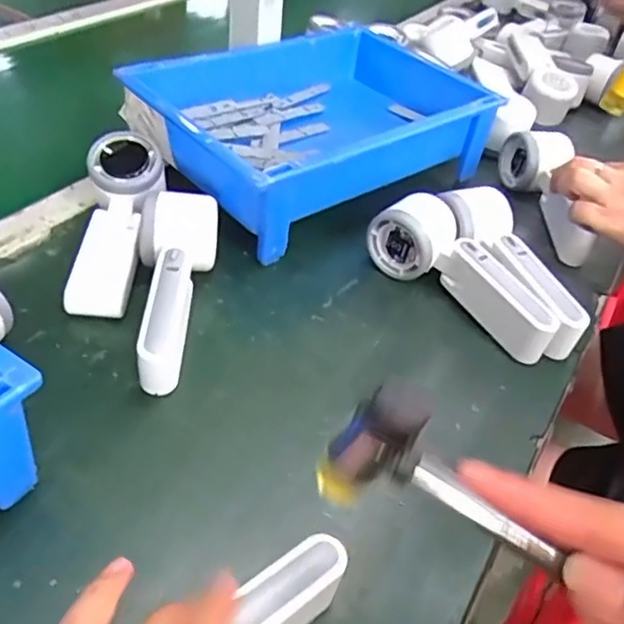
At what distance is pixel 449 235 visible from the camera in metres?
0.49

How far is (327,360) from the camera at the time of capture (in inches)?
17.62

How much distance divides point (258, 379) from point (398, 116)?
1.277 ft

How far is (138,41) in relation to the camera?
1442 millimetres

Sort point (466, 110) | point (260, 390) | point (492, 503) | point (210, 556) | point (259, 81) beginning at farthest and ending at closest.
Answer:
point (259, 81) > point (466, 110) > point (260, 390) > point (210, 556) > point (492, 503)

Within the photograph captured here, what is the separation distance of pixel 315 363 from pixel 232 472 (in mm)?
104

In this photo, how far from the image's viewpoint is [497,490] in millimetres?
228

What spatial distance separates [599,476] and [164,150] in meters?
0.55

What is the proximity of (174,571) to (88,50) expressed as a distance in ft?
4.08

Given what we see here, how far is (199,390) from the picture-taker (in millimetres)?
416

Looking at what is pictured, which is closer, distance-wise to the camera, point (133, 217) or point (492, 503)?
point (492, 503)

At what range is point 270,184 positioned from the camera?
45.3 cm

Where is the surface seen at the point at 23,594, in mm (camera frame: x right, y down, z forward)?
(-141, 138, 307)

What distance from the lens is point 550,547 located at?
8.95 inches

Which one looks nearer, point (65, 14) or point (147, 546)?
point (147, 546)

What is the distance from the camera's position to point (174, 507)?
0.35 meters

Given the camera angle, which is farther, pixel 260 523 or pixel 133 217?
pixel 133 217

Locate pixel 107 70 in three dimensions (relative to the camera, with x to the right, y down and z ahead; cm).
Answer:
(-43.8, -51.7, 134.7)

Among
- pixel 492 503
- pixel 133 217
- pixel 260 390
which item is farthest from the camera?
pixel 133 217

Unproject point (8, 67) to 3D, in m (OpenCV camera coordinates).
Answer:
(-0.610, -0.493, 1.267)

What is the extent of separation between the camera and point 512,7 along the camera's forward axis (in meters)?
1.19

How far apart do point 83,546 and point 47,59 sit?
3.905 feet

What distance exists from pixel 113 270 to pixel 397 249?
0.22m
